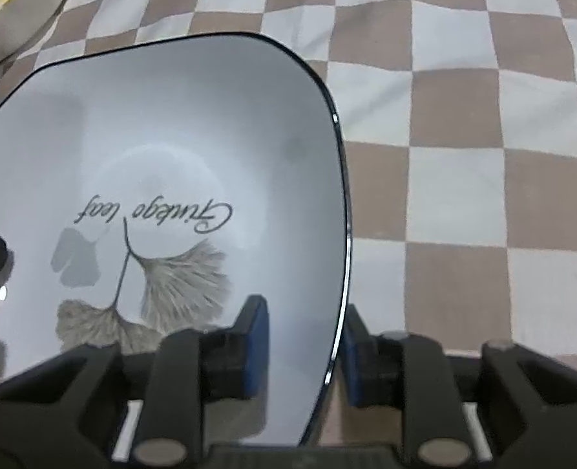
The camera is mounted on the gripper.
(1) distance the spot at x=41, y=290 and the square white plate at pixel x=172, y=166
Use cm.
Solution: 8.0 cm
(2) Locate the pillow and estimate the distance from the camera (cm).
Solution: no pillow in this image
